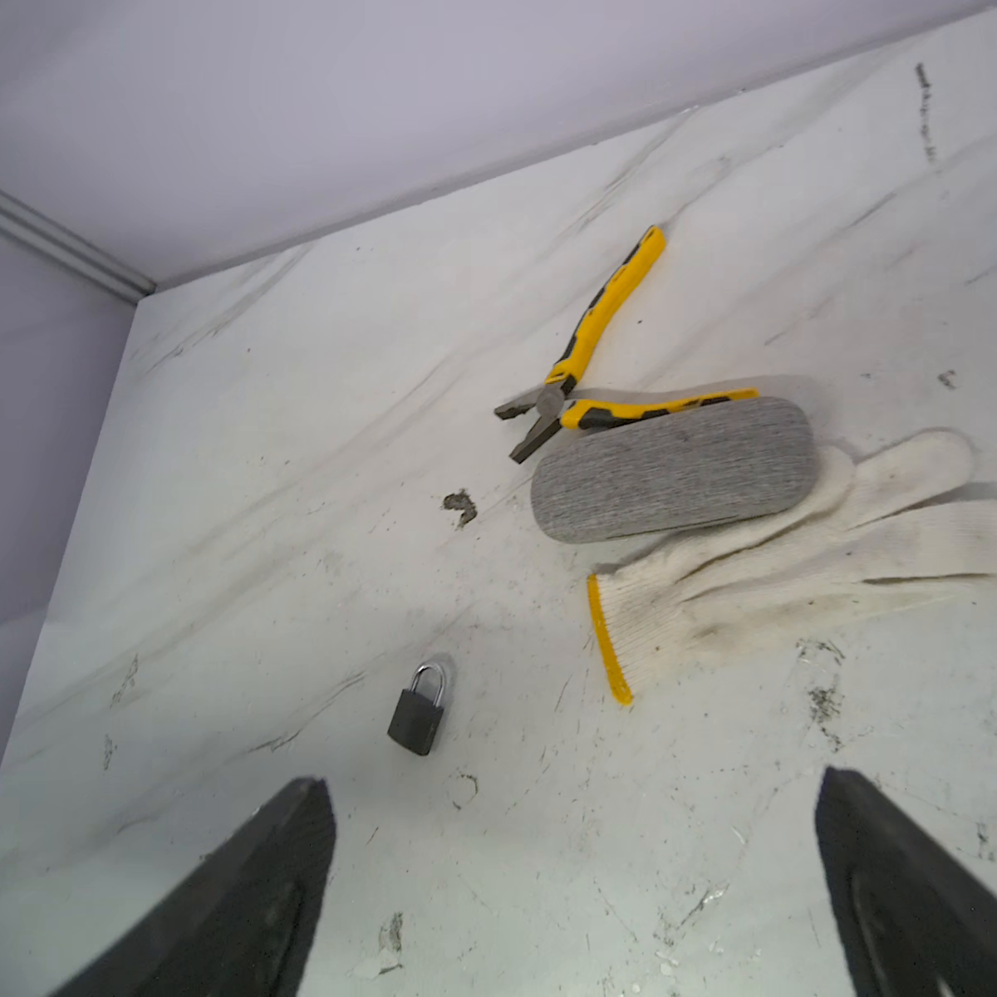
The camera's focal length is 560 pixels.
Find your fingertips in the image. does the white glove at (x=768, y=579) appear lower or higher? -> Higher.
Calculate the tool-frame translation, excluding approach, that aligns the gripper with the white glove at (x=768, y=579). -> 105 mm right, then 81 mm down.
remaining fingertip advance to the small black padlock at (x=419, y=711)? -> 195 mm.
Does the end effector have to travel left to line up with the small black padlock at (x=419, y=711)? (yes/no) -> Yes.
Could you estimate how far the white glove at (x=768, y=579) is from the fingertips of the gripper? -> 215 mm.
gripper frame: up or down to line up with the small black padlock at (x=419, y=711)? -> Down.
